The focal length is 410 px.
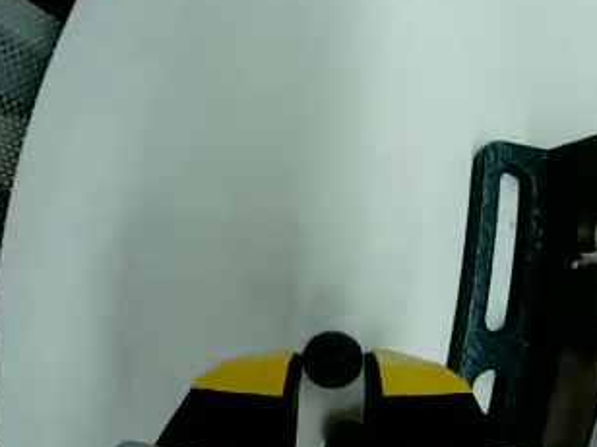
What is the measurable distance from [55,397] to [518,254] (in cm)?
18.7

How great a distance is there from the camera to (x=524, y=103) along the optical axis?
14.1cm

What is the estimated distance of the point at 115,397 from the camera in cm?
13.6

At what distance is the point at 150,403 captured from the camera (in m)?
0.135

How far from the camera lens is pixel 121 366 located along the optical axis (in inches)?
5.39

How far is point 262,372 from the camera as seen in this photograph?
98 millimetres

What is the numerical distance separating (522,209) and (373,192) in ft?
0.186

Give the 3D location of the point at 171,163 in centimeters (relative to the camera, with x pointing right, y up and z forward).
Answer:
(-4.6, 2.1, 14.3)

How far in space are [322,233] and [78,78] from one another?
119 millimetres

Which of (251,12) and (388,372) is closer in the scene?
(388,372)

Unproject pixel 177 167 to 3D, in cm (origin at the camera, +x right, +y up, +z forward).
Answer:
(-4.4, 1.9, 14.3)

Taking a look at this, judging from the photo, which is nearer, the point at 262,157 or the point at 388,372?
the point at 388,372

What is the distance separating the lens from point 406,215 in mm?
139

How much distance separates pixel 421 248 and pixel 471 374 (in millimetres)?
49

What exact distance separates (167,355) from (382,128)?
0.112m

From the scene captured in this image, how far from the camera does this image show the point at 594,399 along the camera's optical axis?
0.106 meters

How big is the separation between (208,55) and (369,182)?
0.257 feet

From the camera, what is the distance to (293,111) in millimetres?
143

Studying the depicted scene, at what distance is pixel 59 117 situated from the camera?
14.6 cm

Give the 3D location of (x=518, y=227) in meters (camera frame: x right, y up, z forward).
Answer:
(0.080, -0.004, 0.136)
